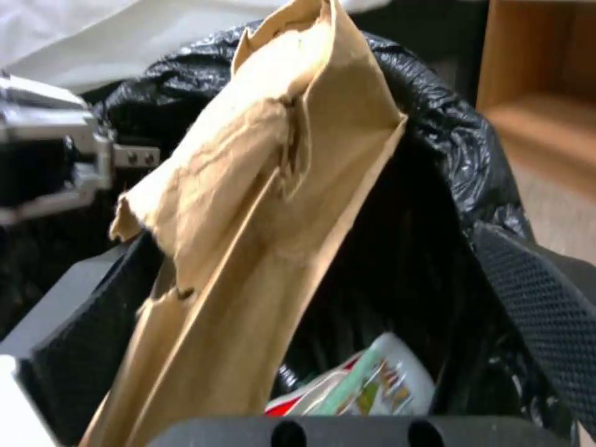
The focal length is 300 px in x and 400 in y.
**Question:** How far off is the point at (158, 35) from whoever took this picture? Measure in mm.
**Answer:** 446

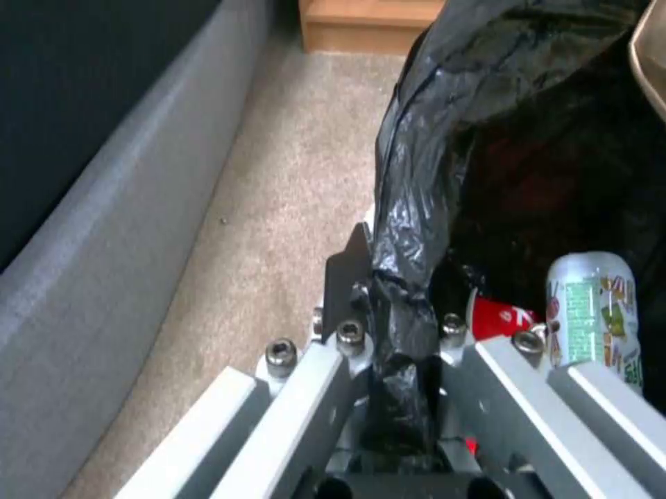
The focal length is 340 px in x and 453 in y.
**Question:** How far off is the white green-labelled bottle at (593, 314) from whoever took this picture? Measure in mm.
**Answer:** 203

